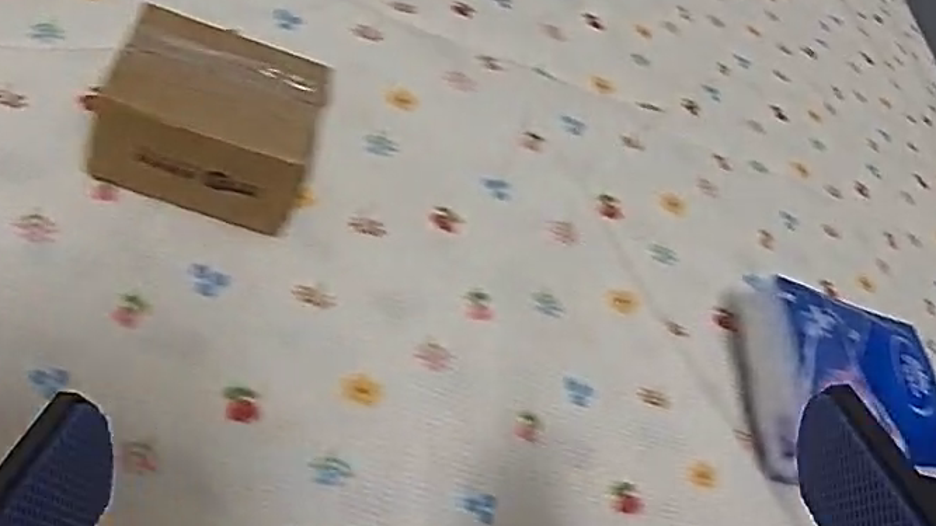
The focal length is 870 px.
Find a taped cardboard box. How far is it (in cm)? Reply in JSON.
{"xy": [205, 115], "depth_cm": 16.9}
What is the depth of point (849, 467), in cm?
9.5
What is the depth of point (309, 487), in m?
0.156
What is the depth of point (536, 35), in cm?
28.6
